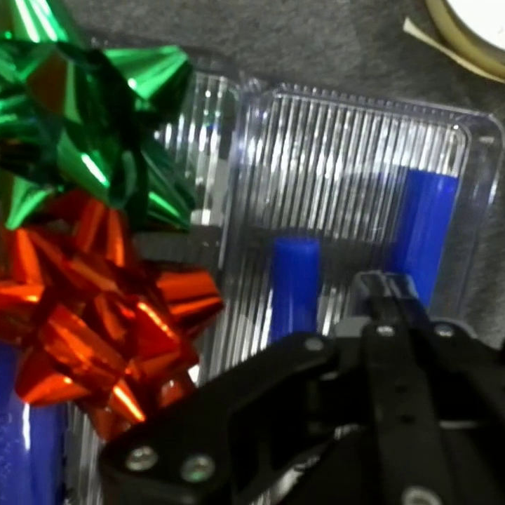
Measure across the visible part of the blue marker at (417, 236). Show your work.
Real size ≈ 1.7 cm
Edges: (395, 231), (444, 242)
Size in pixels = √((444 - 395)² + (242 - 231)²) = 50 px
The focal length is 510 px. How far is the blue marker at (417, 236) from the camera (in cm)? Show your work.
Distance from the camera = focal length × real size / size in pixels = 510 × 1.7 / 50 = 17.3 cm
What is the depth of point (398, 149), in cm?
17.9
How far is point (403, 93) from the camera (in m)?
0.177
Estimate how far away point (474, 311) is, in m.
0.193
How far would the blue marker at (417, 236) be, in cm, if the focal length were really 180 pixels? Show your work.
Distance from the camera = focal length × real size / size in pixels = 180 × 1.7 / 50 = 6.1 cm
